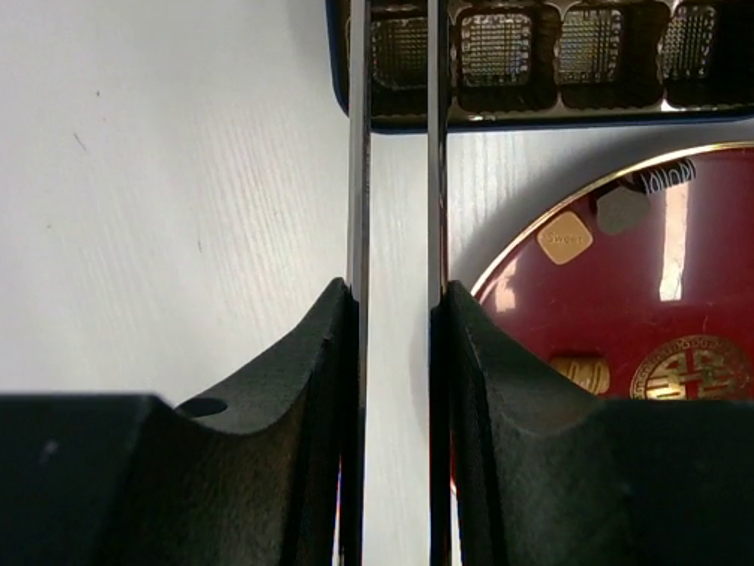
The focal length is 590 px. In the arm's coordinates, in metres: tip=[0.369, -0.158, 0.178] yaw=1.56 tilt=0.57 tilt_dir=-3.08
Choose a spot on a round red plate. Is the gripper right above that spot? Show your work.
Round red plate: at (696, 306)
Spot straight below the gripper: (412, 162)
Error right in the picture ≈ 0.157 m
Error up in the picture ≈ -0.077 m
Picture right, in the arm's axes = (cos(yaw), sin(yaw)) = (cos(1.56), sin(1.56)) = (0.011, 1.000)
Picture up, in the arm's axes = (-sin(yaw), cos(yaw)) = (-1.000, 0.011)
Move = error right * picture right + error up * picture up = 0.157 * (0.011, 1.000) + (-0.077) * (-1.000, 0.011) = (0.079, 0.156) m
Target = tip + move = (0.369, -0.158) + (0.079, 0.156) = (0.448, -0.002) m
Length of the move = sqrt(0.079^2 + 0.156^2) = 0.175 m
Lined up (within 0.02 m)? 0.175 >= 0.02, so no
